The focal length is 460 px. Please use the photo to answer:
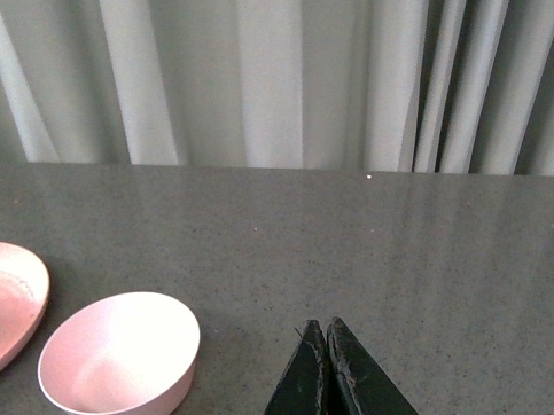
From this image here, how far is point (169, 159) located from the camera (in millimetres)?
750

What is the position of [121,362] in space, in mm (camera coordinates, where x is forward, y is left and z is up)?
(390, 134, -134)

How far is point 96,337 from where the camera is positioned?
0.394 meters

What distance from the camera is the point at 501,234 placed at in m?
0.558

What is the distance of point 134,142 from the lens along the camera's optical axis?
29.03 inches

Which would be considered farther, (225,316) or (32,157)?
(32,157)

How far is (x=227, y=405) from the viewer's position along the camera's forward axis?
0.354 meters

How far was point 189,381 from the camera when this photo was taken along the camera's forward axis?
356 millimetres

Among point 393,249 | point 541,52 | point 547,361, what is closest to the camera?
point 547,361

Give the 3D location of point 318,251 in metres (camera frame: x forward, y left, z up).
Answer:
(0.533, -0.048, -0.052)

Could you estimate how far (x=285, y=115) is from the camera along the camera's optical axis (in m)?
0.679

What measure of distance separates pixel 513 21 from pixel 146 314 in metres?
0.555

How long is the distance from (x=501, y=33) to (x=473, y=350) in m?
0.416

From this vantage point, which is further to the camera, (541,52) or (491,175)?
(491,175)

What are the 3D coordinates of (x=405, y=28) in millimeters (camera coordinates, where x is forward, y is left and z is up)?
(580, -162, 226)

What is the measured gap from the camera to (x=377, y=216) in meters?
0.605

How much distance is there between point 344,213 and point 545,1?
35.0 centimetres

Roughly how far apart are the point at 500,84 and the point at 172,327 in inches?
20.75

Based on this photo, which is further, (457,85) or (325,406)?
(457,85)

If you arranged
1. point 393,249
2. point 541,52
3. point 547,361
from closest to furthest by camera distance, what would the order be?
point 547,361 < point 393,249 < point 541,52

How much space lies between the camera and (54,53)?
0.671 meters

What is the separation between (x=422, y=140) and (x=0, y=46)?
2.018ft

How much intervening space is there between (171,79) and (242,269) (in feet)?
1.091
